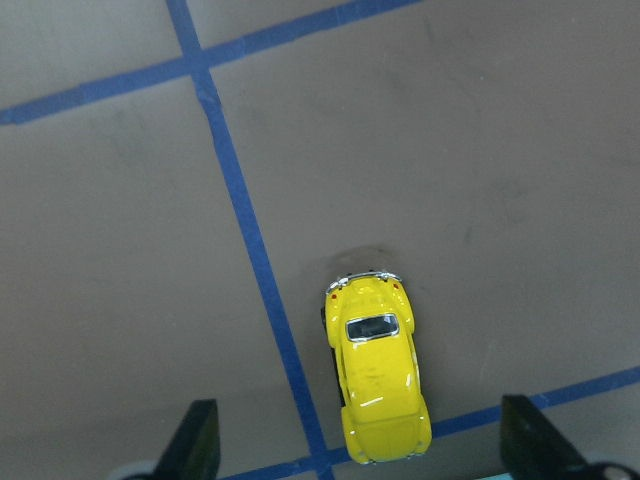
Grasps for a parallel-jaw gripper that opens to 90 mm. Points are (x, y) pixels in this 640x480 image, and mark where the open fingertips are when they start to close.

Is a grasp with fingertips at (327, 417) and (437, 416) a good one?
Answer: Yes

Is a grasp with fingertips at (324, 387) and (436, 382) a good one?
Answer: Yes

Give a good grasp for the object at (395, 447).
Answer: [[317, 369], [431, 349]]

